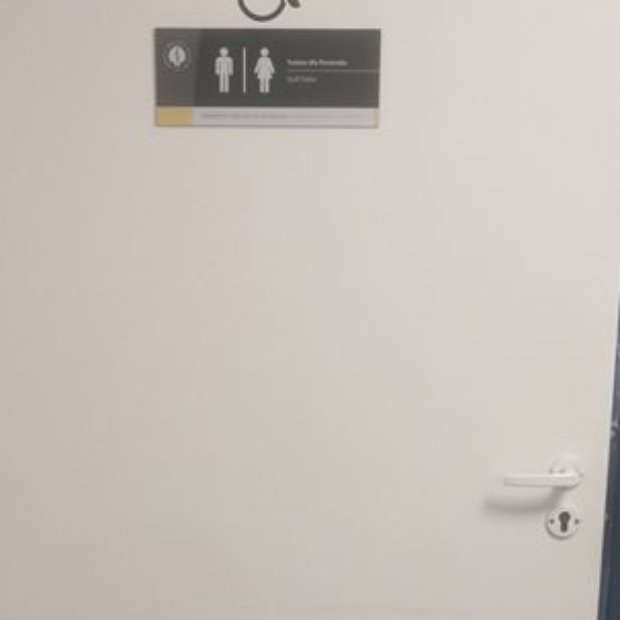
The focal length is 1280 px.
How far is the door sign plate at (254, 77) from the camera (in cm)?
180.3
